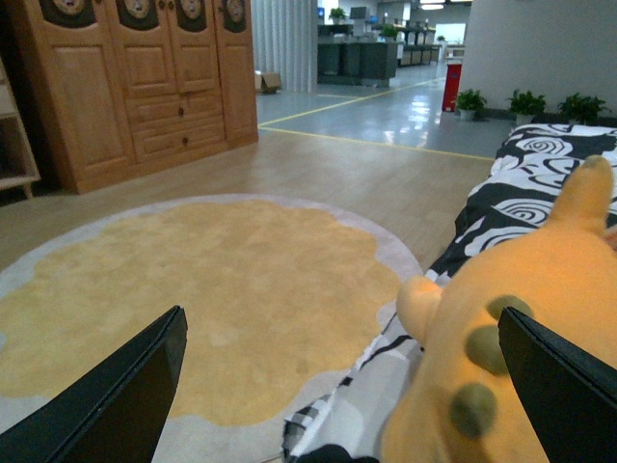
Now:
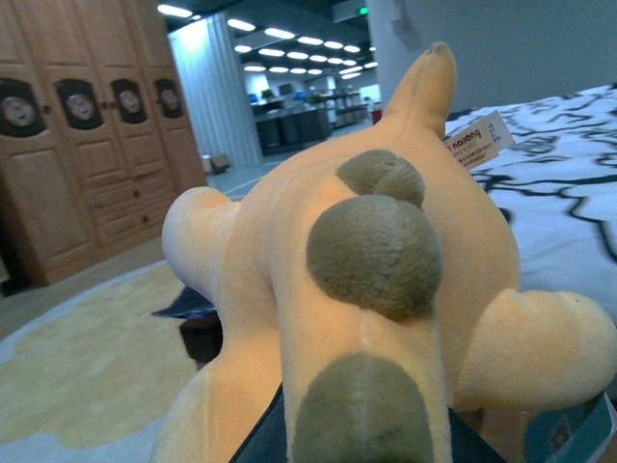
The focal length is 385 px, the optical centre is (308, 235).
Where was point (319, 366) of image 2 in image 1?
moved
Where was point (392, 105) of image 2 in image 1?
moved
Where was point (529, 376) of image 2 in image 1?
out of view
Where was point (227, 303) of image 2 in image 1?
moved
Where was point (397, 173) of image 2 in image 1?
moved
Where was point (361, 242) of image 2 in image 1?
moved
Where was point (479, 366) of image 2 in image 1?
out of view
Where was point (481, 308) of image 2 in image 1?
out of view
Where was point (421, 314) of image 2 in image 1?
on the gripper
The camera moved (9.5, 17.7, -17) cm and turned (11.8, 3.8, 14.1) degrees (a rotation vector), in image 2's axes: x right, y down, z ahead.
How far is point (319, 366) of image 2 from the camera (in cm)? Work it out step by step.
Same point in image 1: it moved, so can't triangulate
Estimated depth ≈ 6.5 cm
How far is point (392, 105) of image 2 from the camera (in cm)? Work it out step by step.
Same point in image 1: it moved, so can't triangulate
Estimated depth ≈ 17.4 cm
